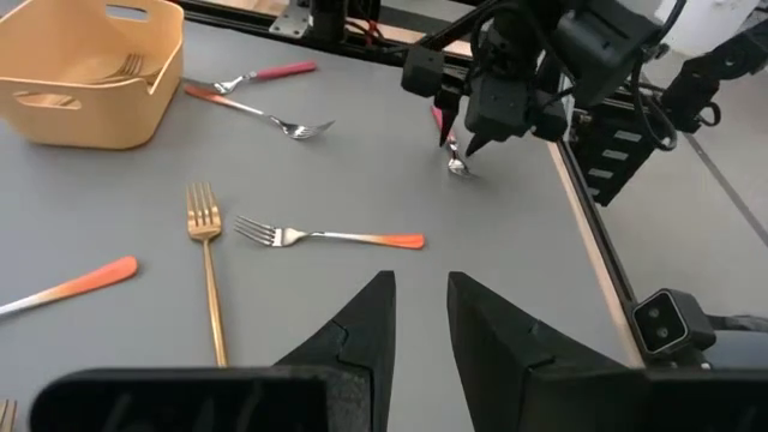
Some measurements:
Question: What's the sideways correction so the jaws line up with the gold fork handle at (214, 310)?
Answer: left: 14 cm

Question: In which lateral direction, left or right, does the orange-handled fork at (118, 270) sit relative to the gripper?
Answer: left

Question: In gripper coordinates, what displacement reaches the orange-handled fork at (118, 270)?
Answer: left: 22 cm / down: 8 cm / forward: 17 cm

